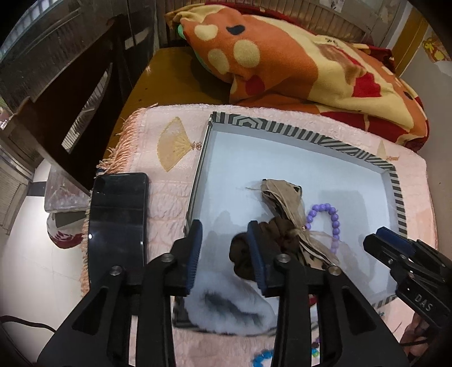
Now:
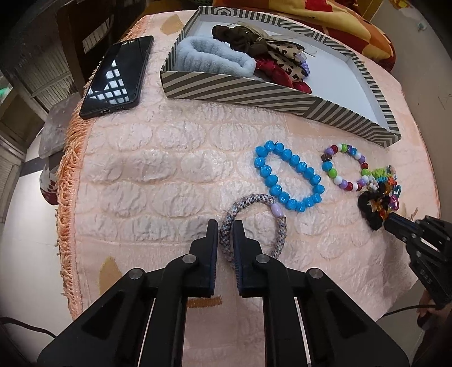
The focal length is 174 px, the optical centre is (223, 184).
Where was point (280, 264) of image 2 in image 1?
on the gripper
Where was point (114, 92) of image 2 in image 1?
hidden
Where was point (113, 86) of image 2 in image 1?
hidden
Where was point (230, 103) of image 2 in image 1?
hidden
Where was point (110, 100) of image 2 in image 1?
hidden
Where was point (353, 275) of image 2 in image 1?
out of view
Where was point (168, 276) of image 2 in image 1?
on the gripper
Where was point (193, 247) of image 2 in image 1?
on the gripper
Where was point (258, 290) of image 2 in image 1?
on the gripper
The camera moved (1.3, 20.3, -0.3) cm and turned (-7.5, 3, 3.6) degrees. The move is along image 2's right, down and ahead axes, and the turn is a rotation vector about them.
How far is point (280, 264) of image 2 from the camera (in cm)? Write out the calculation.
Same point in image 1: it moves with the camera, so can't triangulate
Estimated depth ≈ 7.4 cm
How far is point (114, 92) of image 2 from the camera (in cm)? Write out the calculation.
Same point in image 1: hidden, so can't triangulate
Estimated depth ≈ 14.4 cm
